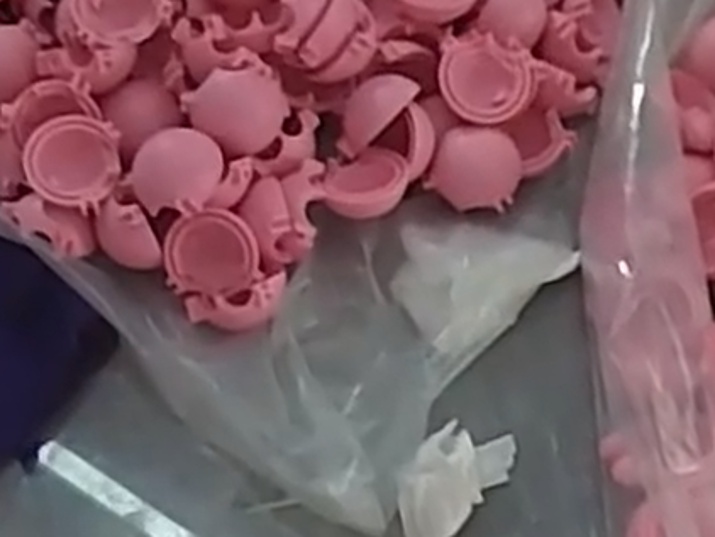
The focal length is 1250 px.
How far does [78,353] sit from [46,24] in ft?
0.370

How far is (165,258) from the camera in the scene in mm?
382

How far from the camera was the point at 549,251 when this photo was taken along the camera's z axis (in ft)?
1.329

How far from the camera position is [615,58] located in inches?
17.26

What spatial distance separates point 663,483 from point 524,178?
4.36 inches

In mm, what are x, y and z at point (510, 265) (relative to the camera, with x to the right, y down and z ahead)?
(48, -1, 402)

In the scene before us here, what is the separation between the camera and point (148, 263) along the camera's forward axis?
1.258 feet

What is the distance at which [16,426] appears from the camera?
36.8 cm

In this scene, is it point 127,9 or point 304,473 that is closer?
point 304,473

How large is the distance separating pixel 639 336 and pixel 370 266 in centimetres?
8.8

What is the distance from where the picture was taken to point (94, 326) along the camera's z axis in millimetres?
369

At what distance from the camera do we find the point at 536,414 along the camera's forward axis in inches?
15.44

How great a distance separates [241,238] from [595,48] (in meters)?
0.144

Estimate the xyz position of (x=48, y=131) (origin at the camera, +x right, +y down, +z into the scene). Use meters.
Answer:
(-0.096, -0.043, 0.380)

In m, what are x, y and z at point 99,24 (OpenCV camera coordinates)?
(-0.082, -0.077, 0.391)

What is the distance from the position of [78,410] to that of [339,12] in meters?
0.149

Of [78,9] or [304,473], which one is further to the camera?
[78,9]

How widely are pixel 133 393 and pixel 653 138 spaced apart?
0.605 ft

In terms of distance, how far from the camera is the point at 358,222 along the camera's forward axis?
403mm

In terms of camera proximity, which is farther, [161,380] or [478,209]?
[478,209]

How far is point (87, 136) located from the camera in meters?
0.383
